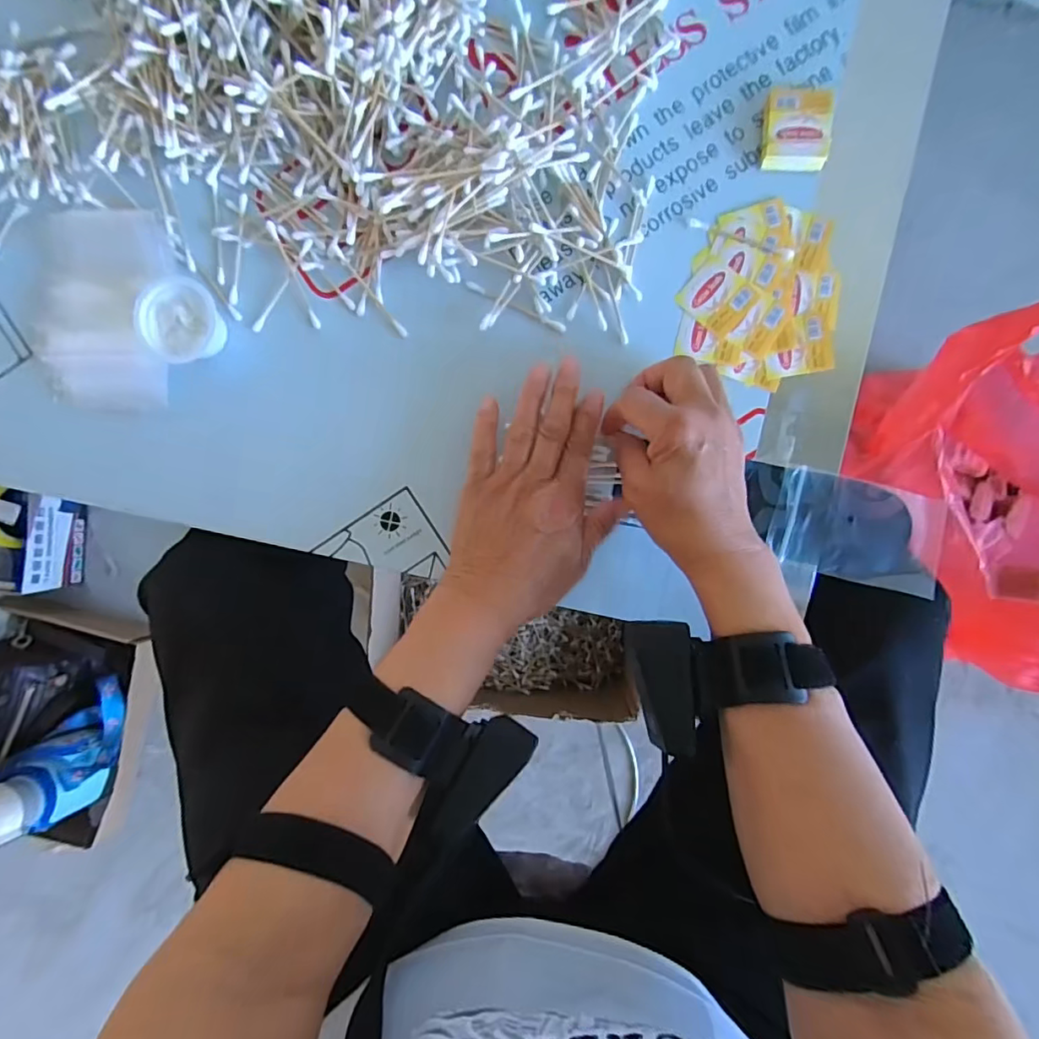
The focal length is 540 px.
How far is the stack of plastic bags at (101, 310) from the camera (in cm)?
36.9
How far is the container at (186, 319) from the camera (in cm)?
35.6
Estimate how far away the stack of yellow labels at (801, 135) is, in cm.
35.1
